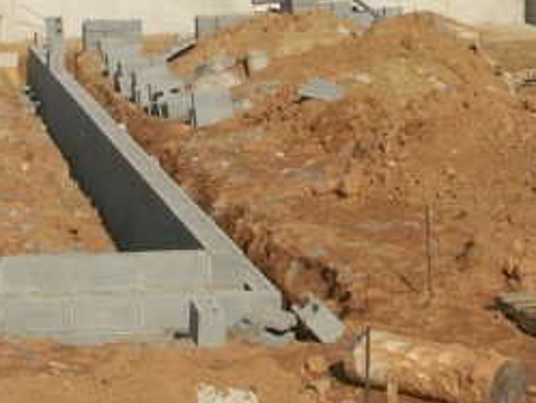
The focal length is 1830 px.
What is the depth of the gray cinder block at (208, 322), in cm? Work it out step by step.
Edge pixels: (209, 297), (209, 347)
Actual span: about 32.4 cm
Apparent span = 347 - 297 = 50 px
Distance = focal length * actual span / apparent span = 1830 * 32.4 / 50 = 1185.8 cm
